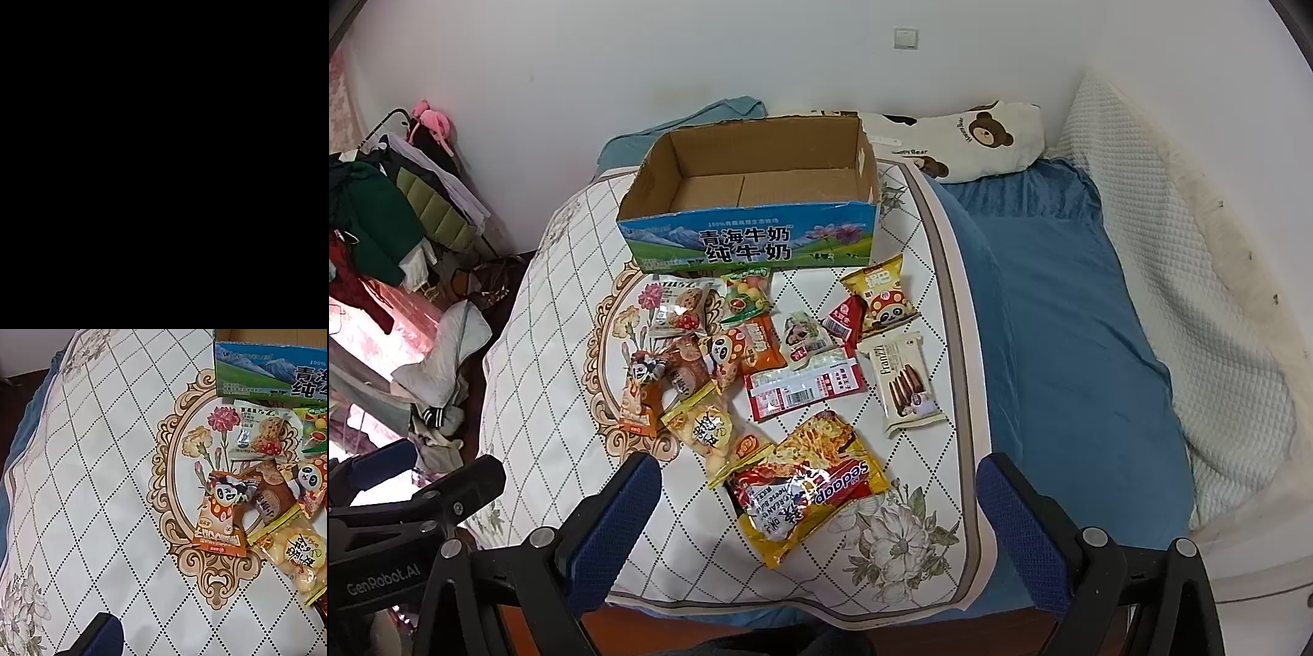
The nearer to the camera, of the quilted mat at 104,454 and the yellow bun pack at 301,557, is the yellow bun pack.
The nearer to the camera, of the point at 326,447 and the point at 74,344, is the point at 326,447.
The nearer to the camera, of the point at 199,376 and the point at 282,484, is the point at 282,484.
The distance from the camera to the point at 97,513 is 432 mm.
